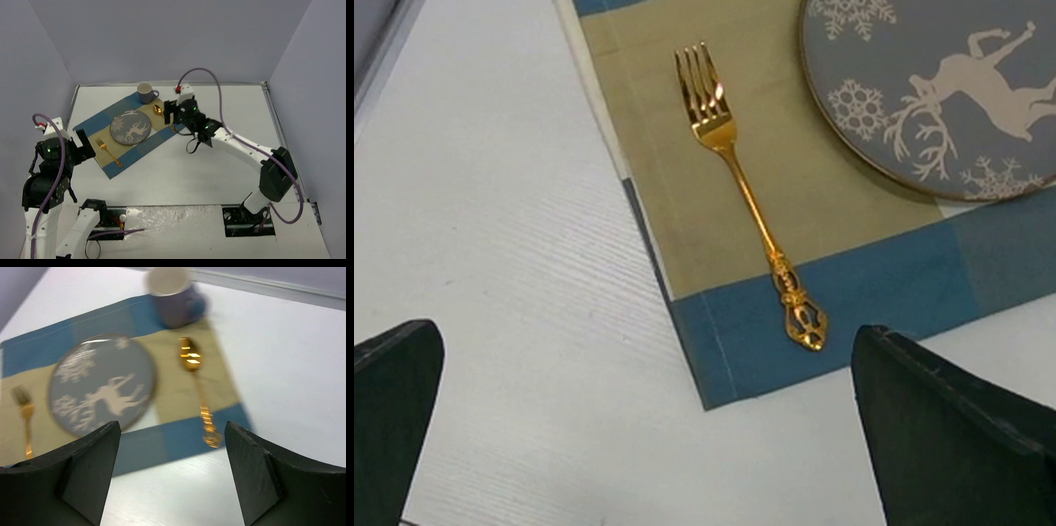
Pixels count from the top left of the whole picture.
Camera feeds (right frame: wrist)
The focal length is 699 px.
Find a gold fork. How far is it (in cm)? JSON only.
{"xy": [743, 183], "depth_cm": 43.4}
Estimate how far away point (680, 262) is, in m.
0.42
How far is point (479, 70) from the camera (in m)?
0.44
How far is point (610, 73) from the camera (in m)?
0.44
